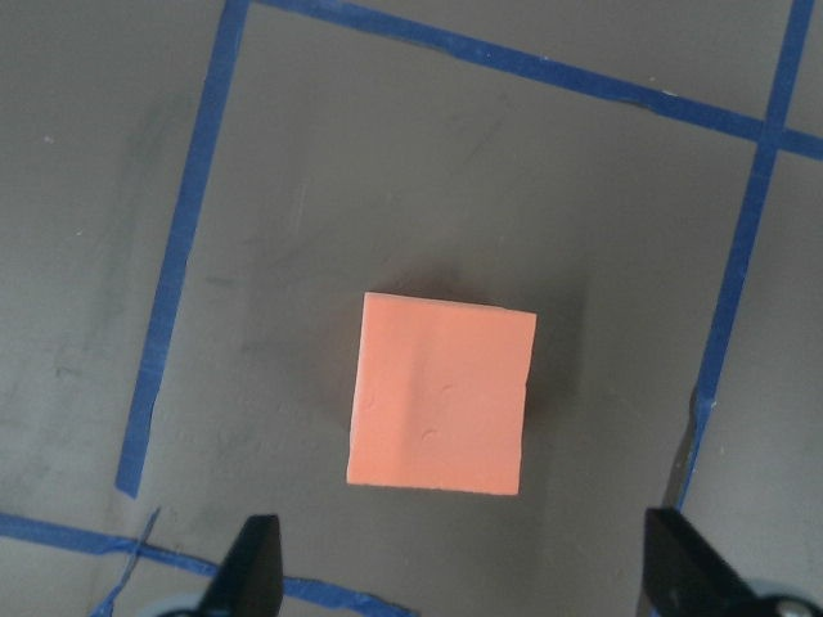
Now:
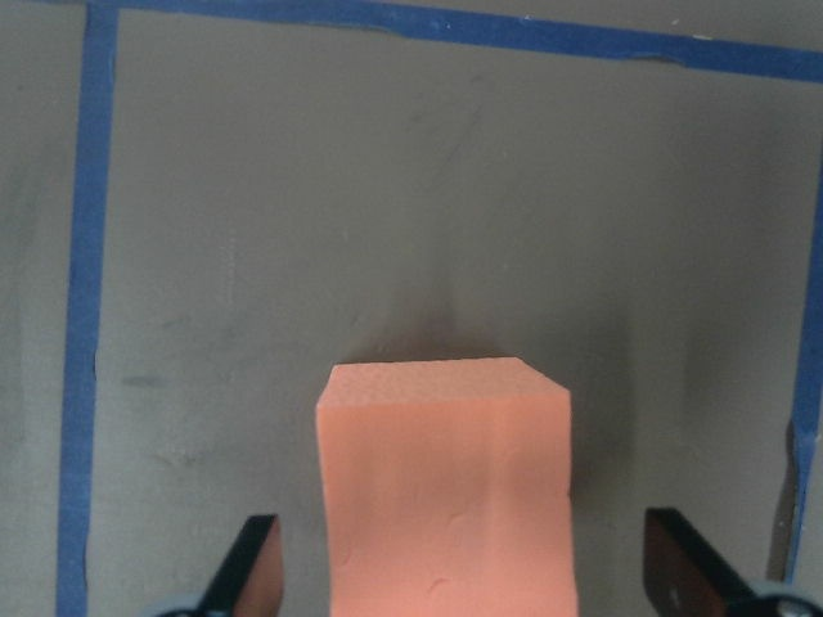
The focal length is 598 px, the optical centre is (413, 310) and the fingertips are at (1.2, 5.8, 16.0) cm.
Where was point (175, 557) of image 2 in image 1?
[221, 419]
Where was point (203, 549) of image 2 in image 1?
[244, 416]
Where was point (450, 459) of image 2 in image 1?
[448, 348]
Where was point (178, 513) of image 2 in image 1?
[229, 386]
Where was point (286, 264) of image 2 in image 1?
[341, 210]
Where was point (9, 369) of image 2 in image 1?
[121, 257]
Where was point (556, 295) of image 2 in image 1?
[535, 265]
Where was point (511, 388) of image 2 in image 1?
[496, 310]
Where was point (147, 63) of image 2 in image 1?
[263, 45]
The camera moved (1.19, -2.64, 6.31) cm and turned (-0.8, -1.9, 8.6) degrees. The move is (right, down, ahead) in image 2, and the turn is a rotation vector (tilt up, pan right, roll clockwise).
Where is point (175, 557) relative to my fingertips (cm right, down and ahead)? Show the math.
In image 1: (221, 419)
Lens distortion: small
Corrected for the turn = (221, 419) rotated by (0.8, 1.9, -8.6) degrees = (261, 435)
Shift in y = 435 − 557 = -122 px
Pixels from centre = 435 − 310 = 125 px
Depth = (focal length × move down − pixels from centre × move ahead) / shift = (598 × (-2.64) − 125 × 6.31) / (-122) = (-1578.72 − 788.75) / (-122) = -2367.47 / (-122) = 19.4 cm
Right of the camera = (x − centre x) × depth / focal length = (175 − 413) × 19.4 / 598 = -7.7 cm
Down from the camera = (y − centre y) × depth / focal length = (557 − 310) × 19.4 / 598 = 8.0 cm
From the fingertips = (right, down, depth) − fingertips = (-7.7, 8.0, 19.4) − (1.2, 5.8, 16.0) = (-8.9, 2.2, 3.4) cm
Would the fingertips close on that exact spot? no
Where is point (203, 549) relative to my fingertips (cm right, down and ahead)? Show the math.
In image 1: (244, 416)
Lens distortion: small
Corrected for the turn = (244, 416) rotated by (0.8, 1.9, -8.6) degrees = (282, 429)
Shift in y = 429 − 549 = -120 px
Pixels from centre = 429 − 310 = 119 px
Depth = (focal length × move down − pixels from centre × move ahead) / shift = (598 × (-2.64) − 119 × 6.31) / (-120) = (-1578.72 − 750.89) / (-120) = -2329.61 / (-120) = 19.4 cm
Right of the camera = (x − centre x) × depth / focal length = (203 − 413) × 19.4 / 598 = -6.8 cm
Down from the camera = (y − centre y) × depth / focal length = (549 − 310) × 19.4 / 598 = 7.8 cm
From the fingertips = (right, down, depth) − fingertips = (-6.8, 7.8, 19.4) − (1.2, 5.8, 16.0) = (-8.0, 2.0, 3.4) cm
Would the fingertips close on that exact spot? no
